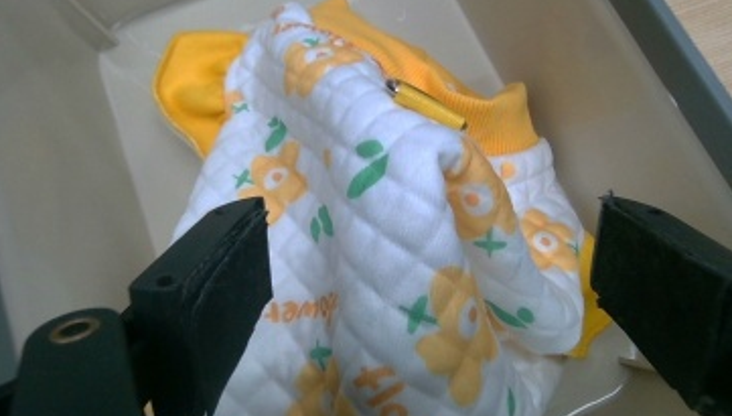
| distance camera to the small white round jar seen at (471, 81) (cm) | not in the image |
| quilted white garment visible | yes |
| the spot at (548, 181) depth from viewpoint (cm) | 17 |
